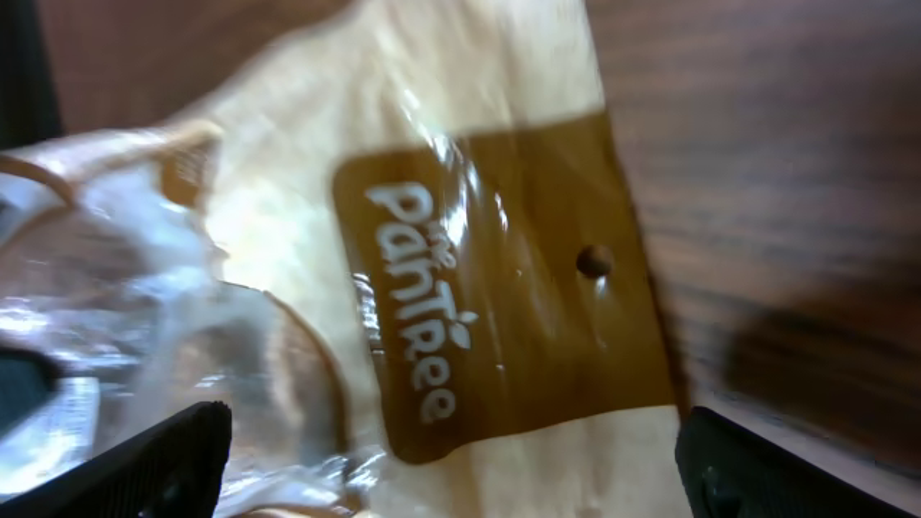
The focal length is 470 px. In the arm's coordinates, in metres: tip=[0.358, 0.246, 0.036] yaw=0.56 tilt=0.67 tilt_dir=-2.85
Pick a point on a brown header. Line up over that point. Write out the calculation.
Brown header: at (482, 304)
Spot straight below the gripper: (531, 369)
Error right in the picture ≈ -0.014 m
Error up in the picture ≈ 0.015 m
Picture right, in the arm's axes = (cos(yaw), sin(yaw)) = (cos(0.56), sin(0.56)) = (0.847, 0.531)
Picture up, in the arm's axes = (-sin(yaw), cos(yaw)) = (-0.531, 0.847)
Move = error right × picture right + error up × picture up = -0.014 × (0.847, 0.531) + 0.015 × (-0.531, 0.847) = (-0.020, 0.005) m
Target = tip + move = (0.358, 0.246) + (-0.020, 0.005) = (0.338, 0.251) m
Length of the move = √((-0.020)² + 0.005²) = 0.021 m
Lined up before the move (within 0.02 m)? 0.021 ≥ 0.02, so no
